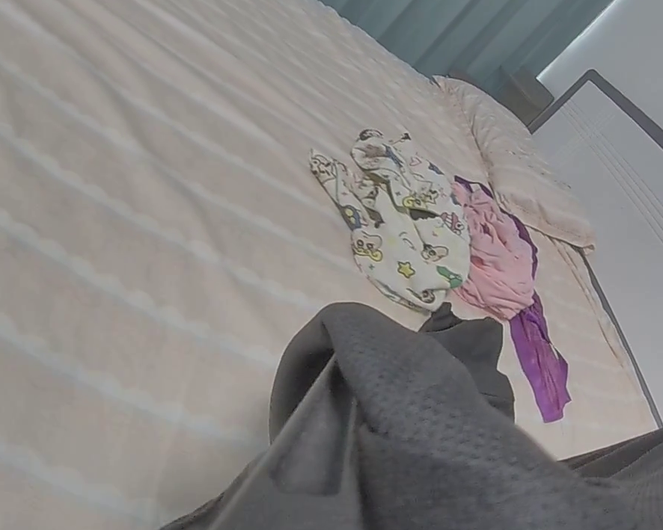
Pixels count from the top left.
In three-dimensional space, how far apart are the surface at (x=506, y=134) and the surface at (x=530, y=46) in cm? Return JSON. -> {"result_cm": 78.8}
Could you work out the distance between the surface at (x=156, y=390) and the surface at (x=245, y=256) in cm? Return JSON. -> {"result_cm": 16.9}
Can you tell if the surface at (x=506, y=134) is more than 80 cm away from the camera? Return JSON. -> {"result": true}
